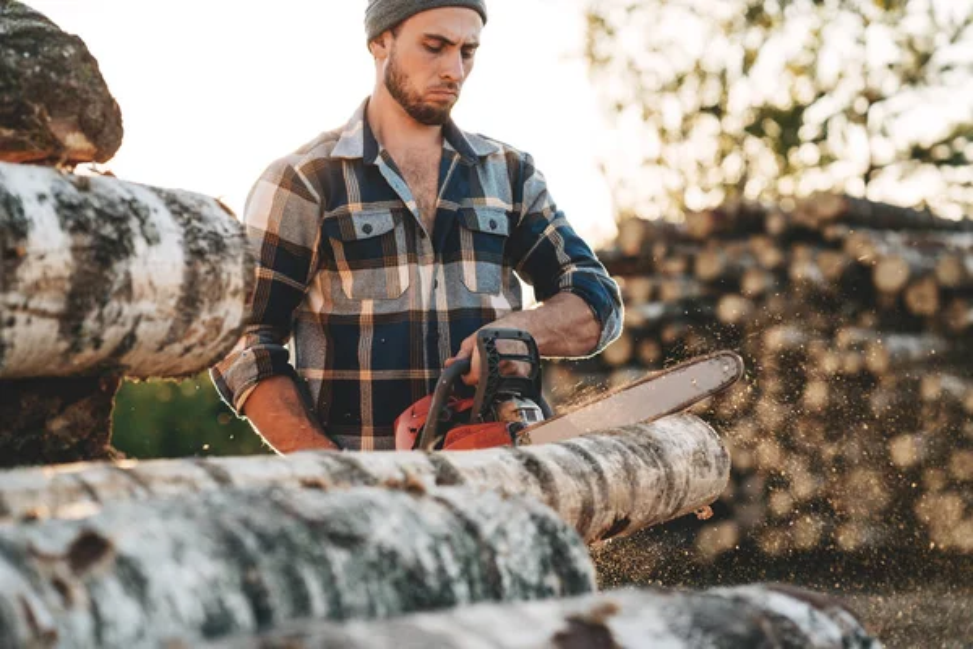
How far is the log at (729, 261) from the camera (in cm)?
693.8
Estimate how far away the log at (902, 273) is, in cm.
659.8
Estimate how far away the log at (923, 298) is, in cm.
668.0
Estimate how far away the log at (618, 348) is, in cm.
670.7
